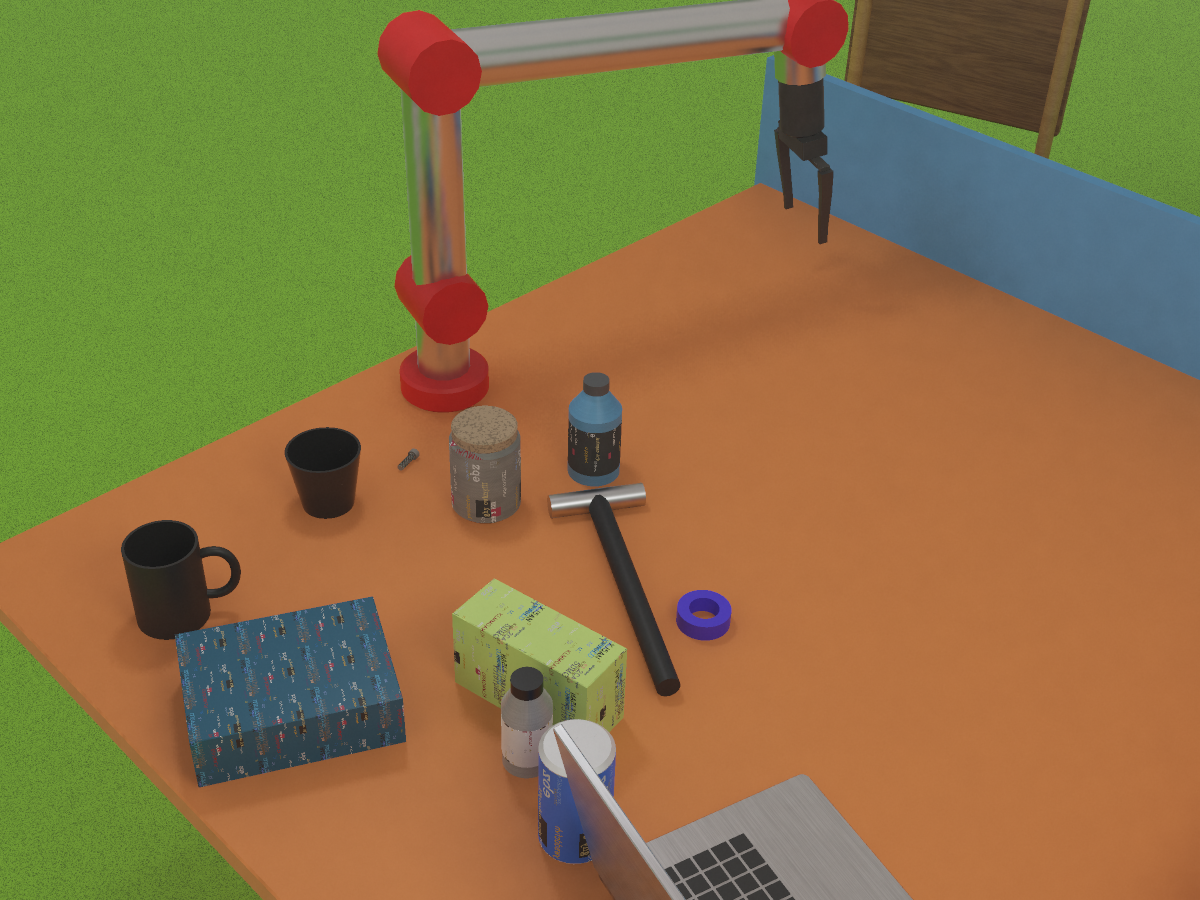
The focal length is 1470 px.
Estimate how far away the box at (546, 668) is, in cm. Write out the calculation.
True size ≈ 18.5 cm
Endpoints: (452, 619), (623, 709)
Size in pixels = sqrt((623 - 452)^2 + (709 - 619)^2) = 193 px
Distance from the camera = focal length * true size / size in pixels = 1470 * 18.5 / 193 = 140.9 cm
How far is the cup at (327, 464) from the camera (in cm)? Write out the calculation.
True size ≈ 10.3 cm
Endpoints: (315, 428), (343, 513)
Size in pixels = sqrt((343 - 315)^2 + (513 - 428)^2) = 89 px
Distance from the camera = focal length * true size / size in pixels = 1470 * 10.3 / 89 = 170.1 cm
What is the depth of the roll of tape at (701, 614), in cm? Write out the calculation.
True size ≈ 5.5 cm
Endpoints: (677, 612), (730, 617)
Size in pixels = sqrt((730 - 677)^2 + (617 - 612)^2) = 53 px
Distance from the camera = focal length * true size / size in pixels = 1470 * 5.5 / 53 = 152.5 cm
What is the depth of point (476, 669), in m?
1.438
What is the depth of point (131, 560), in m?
1.502
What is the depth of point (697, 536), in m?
1.663
